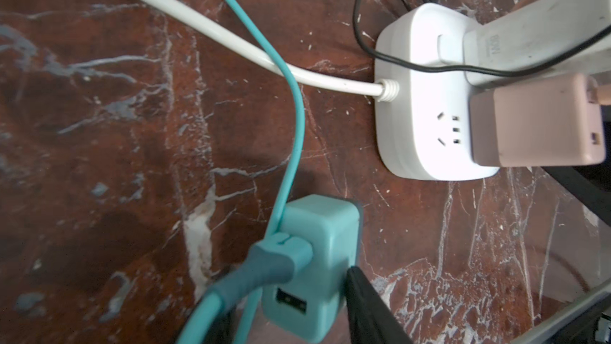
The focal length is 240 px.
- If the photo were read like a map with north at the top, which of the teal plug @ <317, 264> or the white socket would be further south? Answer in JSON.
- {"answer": "the teal plug"}
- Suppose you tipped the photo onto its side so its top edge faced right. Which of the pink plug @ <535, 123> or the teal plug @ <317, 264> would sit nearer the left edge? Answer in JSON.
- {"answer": "the teal plug"}
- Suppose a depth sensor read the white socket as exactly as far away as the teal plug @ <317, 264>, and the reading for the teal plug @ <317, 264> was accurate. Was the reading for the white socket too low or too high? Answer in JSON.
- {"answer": "too low"}
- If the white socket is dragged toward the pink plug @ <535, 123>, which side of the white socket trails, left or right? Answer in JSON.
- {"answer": "left"}
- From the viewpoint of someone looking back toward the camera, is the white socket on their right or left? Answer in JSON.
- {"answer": "left"}
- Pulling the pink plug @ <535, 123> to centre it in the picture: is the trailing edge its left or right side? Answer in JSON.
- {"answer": "right"}
